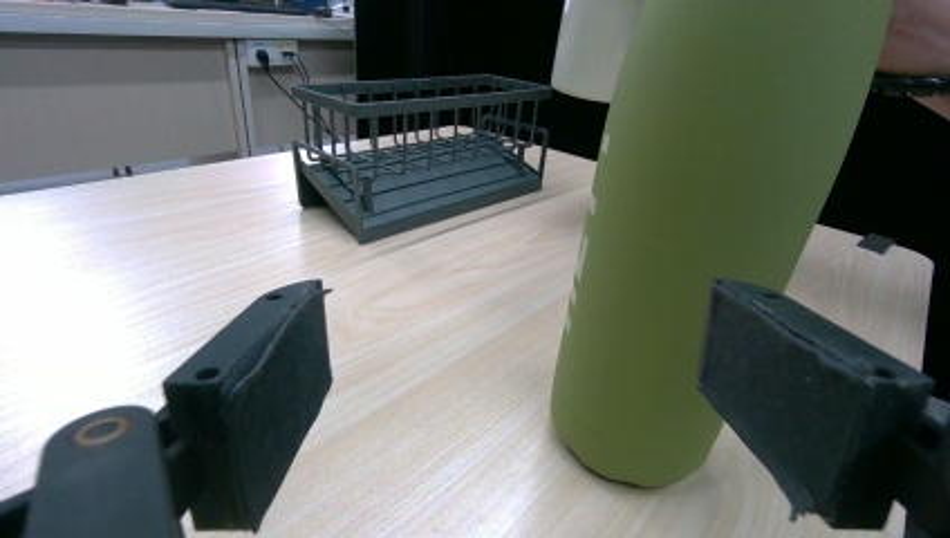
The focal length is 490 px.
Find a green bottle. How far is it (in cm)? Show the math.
Location: (706, 225)
Endpoints: (594, 185), (797, 256)
Apparent size = √((797 - 594)² + (256 - 185)²) = 215 px
Physical size ≈ 6.4 cm
Depth = focal length · physical size / apparent size = 490 · 6.4 / 215 = 14.6 cm
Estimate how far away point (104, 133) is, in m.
1.37
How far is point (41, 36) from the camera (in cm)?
119.9
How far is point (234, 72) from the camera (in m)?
1.53
